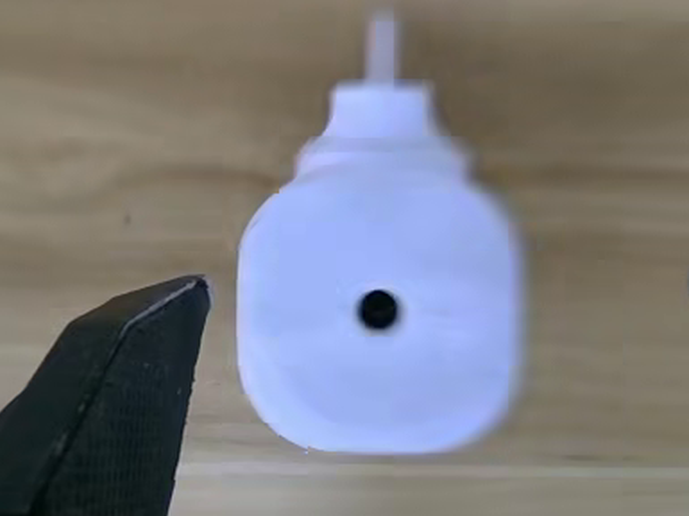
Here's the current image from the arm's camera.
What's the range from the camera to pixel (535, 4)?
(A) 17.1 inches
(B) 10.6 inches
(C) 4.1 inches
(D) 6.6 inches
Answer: D
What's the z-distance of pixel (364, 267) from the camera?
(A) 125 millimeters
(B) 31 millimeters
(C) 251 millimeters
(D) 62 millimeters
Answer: A
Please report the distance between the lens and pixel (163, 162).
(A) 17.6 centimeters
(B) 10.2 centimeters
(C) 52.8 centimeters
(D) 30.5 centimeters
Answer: A
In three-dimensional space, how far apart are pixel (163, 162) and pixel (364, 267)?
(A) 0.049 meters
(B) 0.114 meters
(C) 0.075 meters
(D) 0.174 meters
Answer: C
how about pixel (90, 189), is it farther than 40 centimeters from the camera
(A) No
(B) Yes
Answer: A
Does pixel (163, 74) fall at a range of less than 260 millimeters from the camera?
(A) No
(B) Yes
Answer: B
